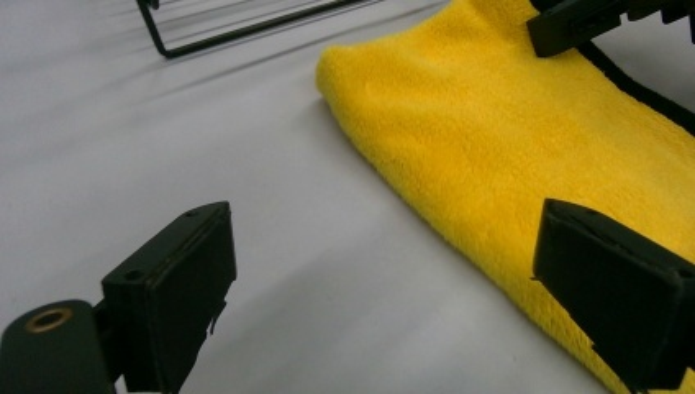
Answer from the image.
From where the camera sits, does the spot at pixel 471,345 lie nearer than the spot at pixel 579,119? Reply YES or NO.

YES

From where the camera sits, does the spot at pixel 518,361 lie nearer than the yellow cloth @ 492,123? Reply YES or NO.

YES

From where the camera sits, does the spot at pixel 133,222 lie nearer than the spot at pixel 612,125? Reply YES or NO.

YES

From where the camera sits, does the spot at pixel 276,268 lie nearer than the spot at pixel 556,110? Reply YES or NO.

YES

